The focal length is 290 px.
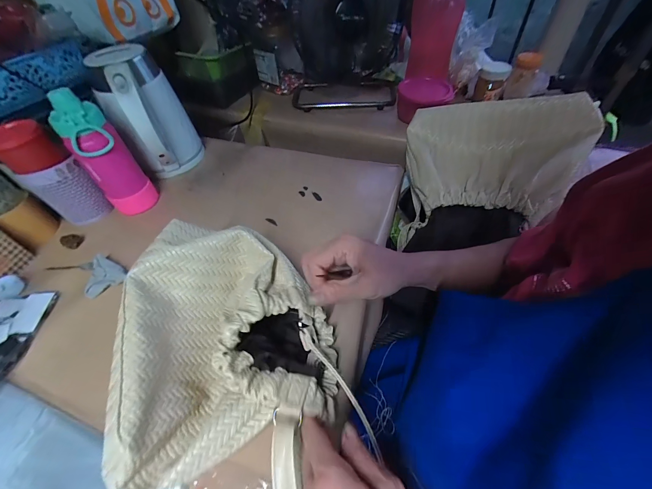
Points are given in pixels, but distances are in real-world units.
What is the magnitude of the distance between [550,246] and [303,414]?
0.262m

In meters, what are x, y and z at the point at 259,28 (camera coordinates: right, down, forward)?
(-0.174, -0.562, 0.759)

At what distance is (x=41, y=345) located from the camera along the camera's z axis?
39.0 centimetres

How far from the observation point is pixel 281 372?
0.918 feet

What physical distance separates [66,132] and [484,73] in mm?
886

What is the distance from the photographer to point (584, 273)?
20.0cm

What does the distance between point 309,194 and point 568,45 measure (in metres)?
0.861

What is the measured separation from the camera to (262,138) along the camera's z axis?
2.831 feet

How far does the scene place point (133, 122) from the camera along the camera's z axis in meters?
0.502

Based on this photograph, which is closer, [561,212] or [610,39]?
[561,212]

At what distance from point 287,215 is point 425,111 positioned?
13.21 inches

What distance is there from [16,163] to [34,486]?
43.4cm

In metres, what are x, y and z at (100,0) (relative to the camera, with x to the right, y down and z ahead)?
(-0.425, -0.459, 0.550)

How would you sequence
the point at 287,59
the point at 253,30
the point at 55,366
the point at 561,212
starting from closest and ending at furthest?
the point at 561,212 → the point at 55,366 → the point at 253,30 → the point at 287,59

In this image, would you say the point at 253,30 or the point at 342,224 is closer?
the point at 342,224

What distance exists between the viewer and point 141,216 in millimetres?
565

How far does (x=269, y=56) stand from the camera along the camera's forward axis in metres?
0.826

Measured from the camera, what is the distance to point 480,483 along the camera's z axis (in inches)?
6.34

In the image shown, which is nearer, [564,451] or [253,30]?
[564,451]

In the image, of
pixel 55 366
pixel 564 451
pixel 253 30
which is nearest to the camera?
pixel 564 451

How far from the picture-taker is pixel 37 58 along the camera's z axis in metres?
0.494

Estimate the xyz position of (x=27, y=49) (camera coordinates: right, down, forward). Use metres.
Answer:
(-0.496, -0.324, 0.485)

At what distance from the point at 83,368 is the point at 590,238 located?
550 millimetres
